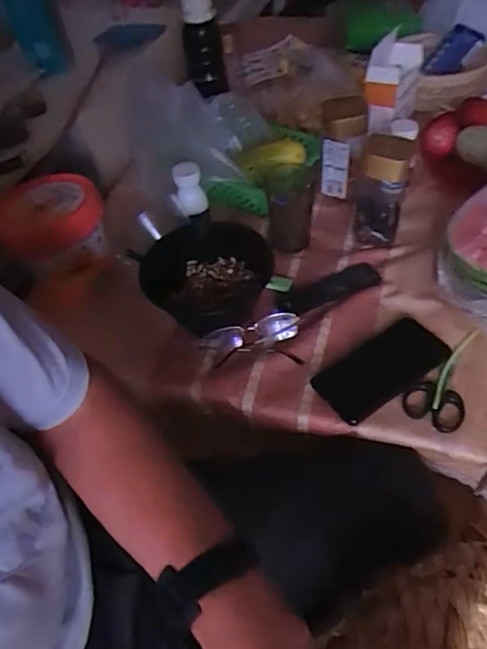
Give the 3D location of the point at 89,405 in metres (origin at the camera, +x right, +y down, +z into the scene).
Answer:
(-0.116, 0.061, 0.371)

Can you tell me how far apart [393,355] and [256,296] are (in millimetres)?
189

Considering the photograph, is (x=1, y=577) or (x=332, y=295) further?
(x=332, y=295)

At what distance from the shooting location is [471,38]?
0.924 m

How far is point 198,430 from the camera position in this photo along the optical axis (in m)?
0.628

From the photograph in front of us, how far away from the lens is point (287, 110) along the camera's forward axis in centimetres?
92.1

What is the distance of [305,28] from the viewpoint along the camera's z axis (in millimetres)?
1224

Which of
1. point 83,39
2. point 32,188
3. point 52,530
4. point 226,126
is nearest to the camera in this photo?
point 52,530

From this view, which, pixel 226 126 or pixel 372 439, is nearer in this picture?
pixel 372 439

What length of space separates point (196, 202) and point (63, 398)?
441 millimetres

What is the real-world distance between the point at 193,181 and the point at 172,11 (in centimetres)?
58.4

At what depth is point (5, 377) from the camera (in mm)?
307

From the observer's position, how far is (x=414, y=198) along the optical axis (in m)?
0.771

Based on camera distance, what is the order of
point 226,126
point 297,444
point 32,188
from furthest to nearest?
point 226,126 → point 32,188 → point 297,444

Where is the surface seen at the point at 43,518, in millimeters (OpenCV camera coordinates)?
(-142, 138, 350)

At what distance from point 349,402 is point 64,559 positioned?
1.097ft

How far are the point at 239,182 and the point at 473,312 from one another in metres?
0.382

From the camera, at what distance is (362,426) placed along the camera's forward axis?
544mm

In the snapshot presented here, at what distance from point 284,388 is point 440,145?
50.2 cm

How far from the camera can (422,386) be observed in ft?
1.855

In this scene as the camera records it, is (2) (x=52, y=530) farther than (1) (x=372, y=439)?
No

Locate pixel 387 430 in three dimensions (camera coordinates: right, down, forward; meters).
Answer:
(0.158, 0.116, 0.539)

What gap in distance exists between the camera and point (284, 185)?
0.725m
